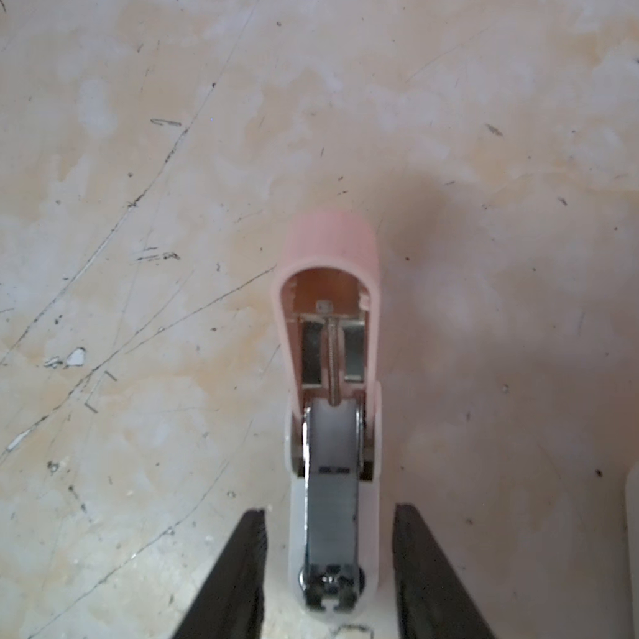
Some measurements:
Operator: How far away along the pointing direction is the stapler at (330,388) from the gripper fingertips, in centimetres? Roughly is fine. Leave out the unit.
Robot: 3
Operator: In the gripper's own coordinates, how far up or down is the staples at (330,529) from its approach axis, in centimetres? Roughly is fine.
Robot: 2 down
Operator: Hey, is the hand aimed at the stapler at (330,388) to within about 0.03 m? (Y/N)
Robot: Y
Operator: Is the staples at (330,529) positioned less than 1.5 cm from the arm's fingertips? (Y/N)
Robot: N
